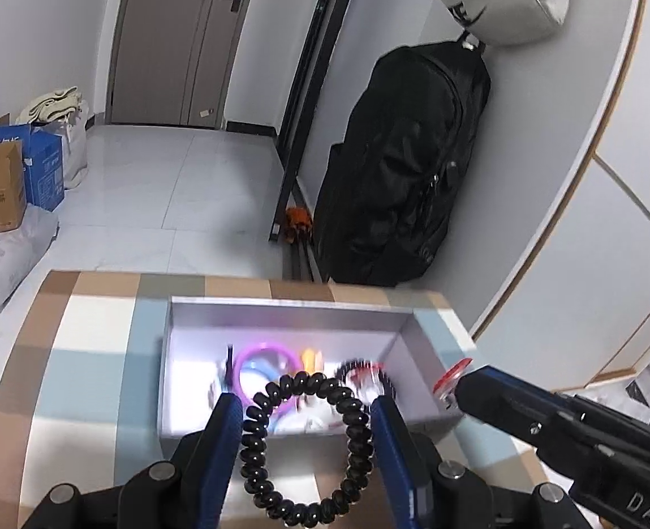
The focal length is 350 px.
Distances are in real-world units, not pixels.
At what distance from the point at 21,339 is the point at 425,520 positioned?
296 millimetres

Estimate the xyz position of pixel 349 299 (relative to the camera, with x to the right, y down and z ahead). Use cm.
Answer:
(2.5, 3.6, 36.0)

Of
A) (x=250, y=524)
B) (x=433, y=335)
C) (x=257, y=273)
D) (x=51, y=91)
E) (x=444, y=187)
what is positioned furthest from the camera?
(x=51, y=91)

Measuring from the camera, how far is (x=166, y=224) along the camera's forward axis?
1.148m

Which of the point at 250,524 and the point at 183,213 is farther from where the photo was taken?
the point at 183,213

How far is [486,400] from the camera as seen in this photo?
12.1 centimetres

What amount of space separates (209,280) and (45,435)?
20.7 centimetres

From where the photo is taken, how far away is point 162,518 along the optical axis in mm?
53

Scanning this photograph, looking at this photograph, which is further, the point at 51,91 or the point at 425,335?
the point at 51,91

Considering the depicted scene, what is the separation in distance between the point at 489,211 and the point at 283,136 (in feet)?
6.221

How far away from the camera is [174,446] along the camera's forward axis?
13.4 centimetres

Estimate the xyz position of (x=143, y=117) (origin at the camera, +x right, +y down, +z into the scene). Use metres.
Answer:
(-1.229, -1.082, 2.062)

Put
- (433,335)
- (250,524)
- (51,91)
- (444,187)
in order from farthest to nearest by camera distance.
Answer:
(51,91), (444,187), (433,335), (250,524)

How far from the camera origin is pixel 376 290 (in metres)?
0.387

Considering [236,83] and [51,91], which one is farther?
[236,83]

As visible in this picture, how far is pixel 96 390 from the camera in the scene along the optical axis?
0.191 m

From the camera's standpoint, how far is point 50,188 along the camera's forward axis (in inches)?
37.63

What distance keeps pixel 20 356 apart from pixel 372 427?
0.847ft

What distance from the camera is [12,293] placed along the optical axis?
2.214 feet

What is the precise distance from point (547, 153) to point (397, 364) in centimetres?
35.0

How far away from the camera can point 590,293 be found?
0.531 meters

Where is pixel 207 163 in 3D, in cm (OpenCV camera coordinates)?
(-60.3, -54.6, 171.0)

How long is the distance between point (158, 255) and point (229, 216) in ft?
1.234
